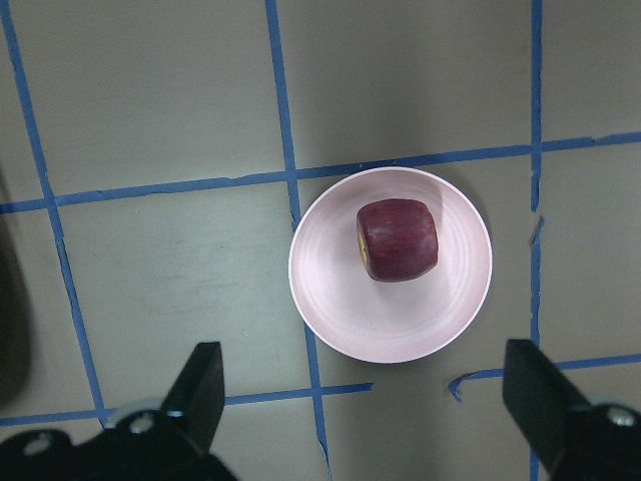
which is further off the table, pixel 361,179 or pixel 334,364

pixel 361,179

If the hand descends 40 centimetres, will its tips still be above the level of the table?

no

